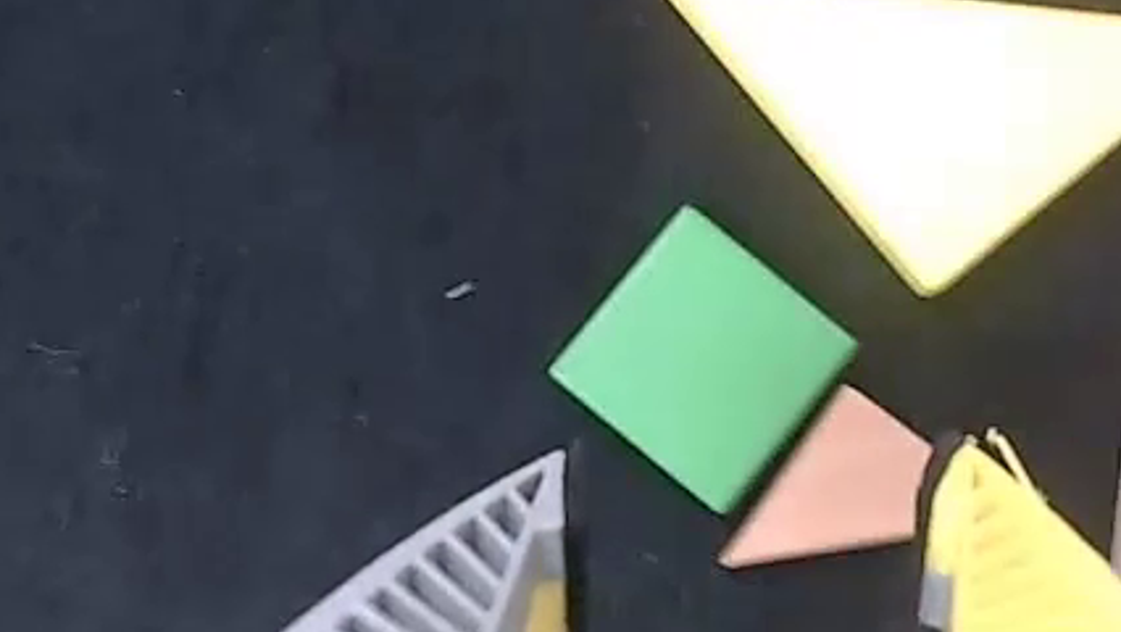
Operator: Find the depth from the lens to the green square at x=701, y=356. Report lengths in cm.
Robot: 18.6
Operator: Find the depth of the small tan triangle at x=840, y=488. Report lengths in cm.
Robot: 18.9
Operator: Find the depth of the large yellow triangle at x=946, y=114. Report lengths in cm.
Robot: 19.2
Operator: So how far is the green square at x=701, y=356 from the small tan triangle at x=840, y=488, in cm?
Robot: 3.1
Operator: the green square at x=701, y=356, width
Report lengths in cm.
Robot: 3.6
